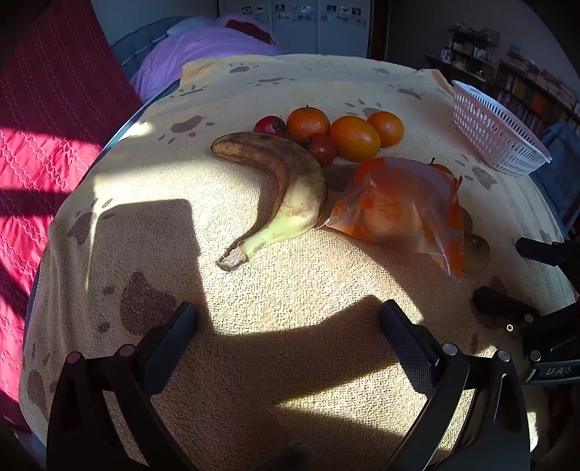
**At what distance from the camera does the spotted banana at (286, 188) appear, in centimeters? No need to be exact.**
13 cm

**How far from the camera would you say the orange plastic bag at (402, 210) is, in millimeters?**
99 mm

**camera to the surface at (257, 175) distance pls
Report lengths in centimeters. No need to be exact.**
17 cm

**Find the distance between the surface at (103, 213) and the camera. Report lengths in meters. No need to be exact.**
0.15 m

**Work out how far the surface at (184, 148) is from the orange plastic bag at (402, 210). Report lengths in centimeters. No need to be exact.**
21 cm

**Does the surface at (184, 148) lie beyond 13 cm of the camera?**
yes

